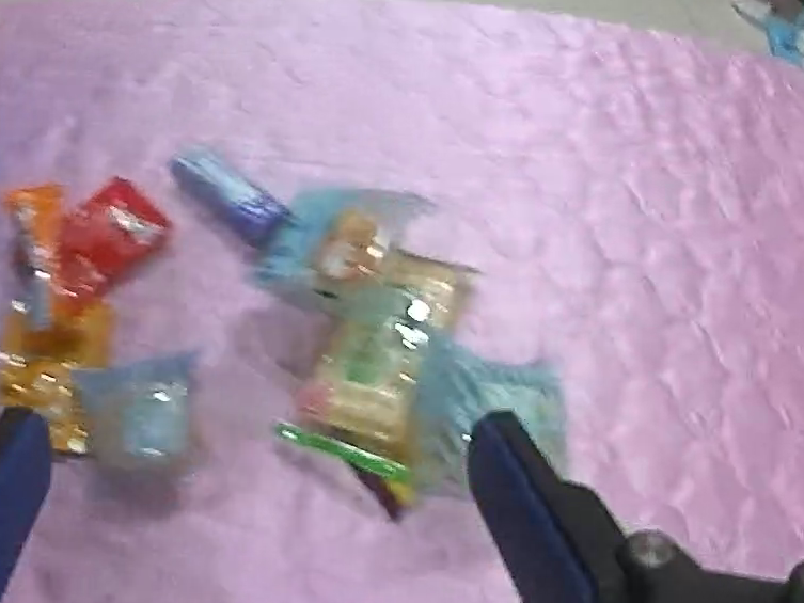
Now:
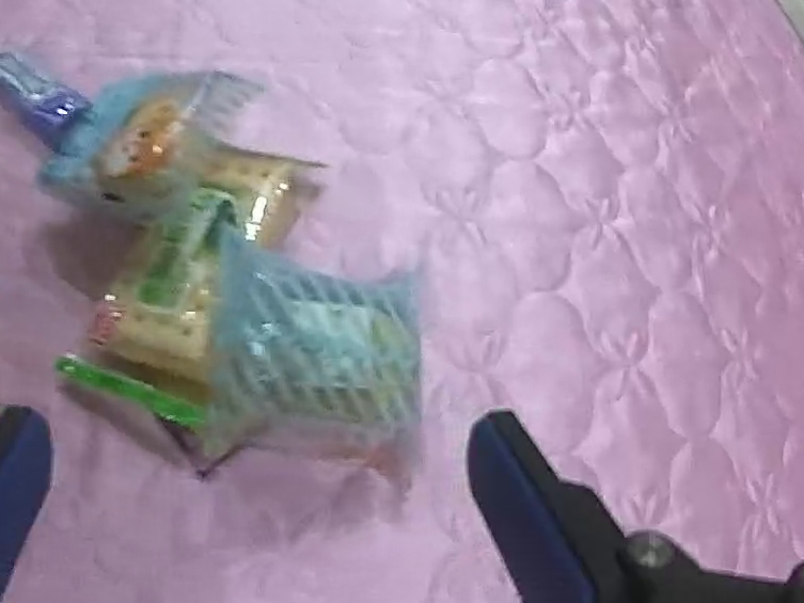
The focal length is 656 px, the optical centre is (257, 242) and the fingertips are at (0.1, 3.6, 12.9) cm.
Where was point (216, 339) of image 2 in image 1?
[418, 412]
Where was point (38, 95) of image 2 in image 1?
[240, 196]
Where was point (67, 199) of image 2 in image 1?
[274, 290]
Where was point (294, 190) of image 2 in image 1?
[457, 291]
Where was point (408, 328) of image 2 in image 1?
[558, 404]
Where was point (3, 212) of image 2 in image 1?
[207, 296]
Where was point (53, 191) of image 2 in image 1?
[264, 284]
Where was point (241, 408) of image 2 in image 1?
[447, 466]
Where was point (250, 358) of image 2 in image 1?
[455, 427]
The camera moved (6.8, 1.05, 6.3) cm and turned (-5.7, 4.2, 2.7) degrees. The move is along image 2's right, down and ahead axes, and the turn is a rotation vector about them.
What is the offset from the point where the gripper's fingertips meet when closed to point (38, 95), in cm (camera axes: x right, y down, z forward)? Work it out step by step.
Same point in image 1: (240, 196)
Lens distortion: too large to triangulate
Depth by eye ≈ 31.0 cm
Right of the camera ≈ -11.0 cm
Down from the camera ≈ -7.4 cm
From the fingertips = (right, down, depth) − fingertips = (-11.0, -7.4, 31.0) − (0.1, 3.6, 12.9) = (-11.1, -11.0, 18.1) cm
Between the fingers? no
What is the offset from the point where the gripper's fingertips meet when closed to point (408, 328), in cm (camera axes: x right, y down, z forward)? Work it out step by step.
Same point in image 1: (558, 404)
Lens distortion: too large to triangulate
Depth by eye ≈ 22.6 cm
Right of the camera = (x − centre x) × depth / focal length = (408 − 257) × 22.6 / 656 = 5.2 cm
Down from the camera = (y − centre y) × depth / focal length = (328 − 242) × 22.6 / 656 = 3.0 cm
From the fingertips = (right, down, depth) − fingertips = (5.2, 3.0, 22.6) − (0.1, 3.6, 12.9) = (5.1, -0.6, 9.7) cm
Between the fingers? no
